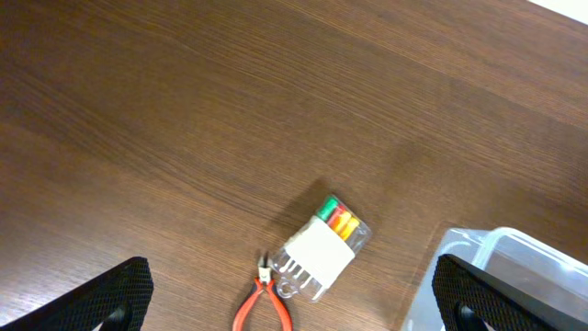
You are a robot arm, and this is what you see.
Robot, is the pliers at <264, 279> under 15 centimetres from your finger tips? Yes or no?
No
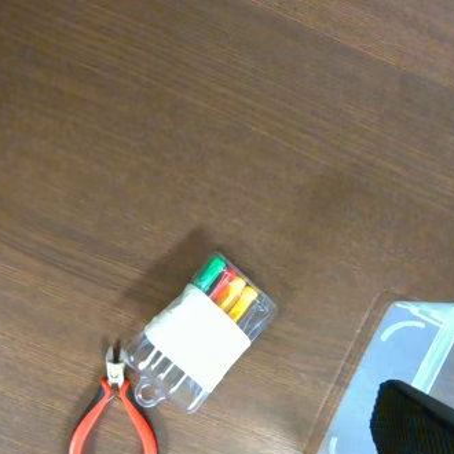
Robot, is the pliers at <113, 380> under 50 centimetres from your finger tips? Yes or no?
Yes
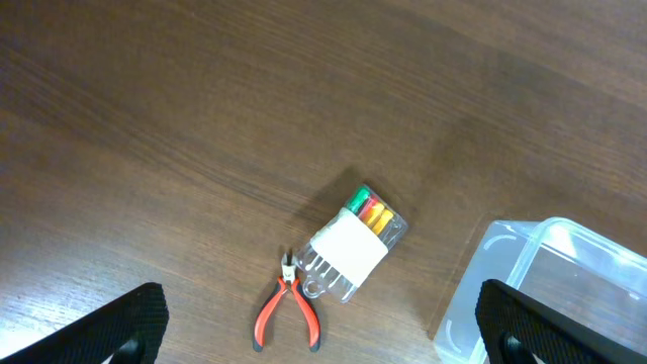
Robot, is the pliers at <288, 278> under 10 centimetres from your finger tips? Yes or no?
No
